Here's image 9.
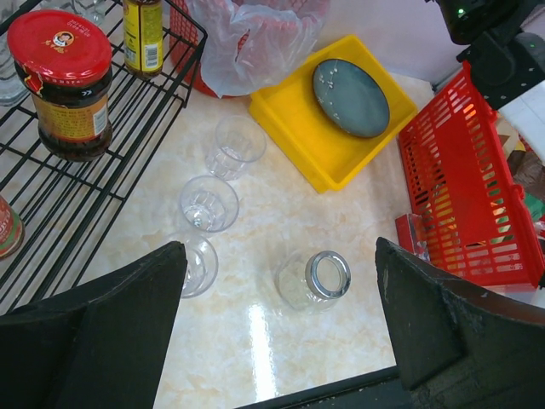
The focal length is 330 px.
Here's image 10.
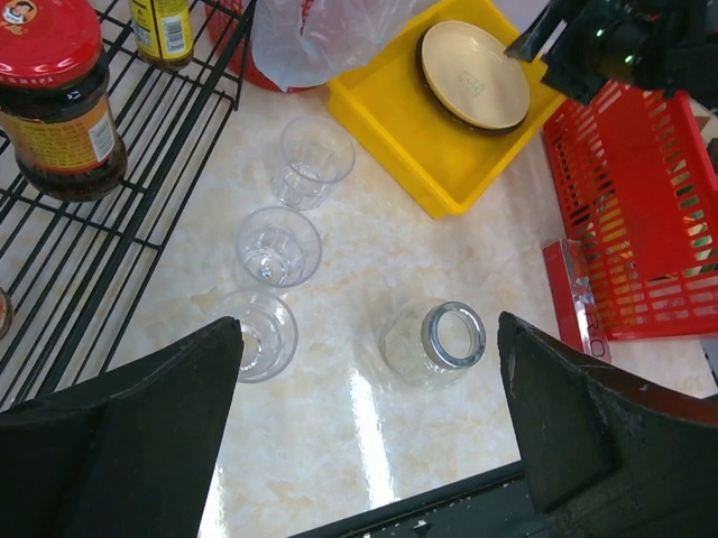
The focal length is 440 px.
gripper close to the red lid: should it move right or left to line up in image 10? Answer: left
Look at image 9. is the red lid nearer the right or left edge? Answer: left
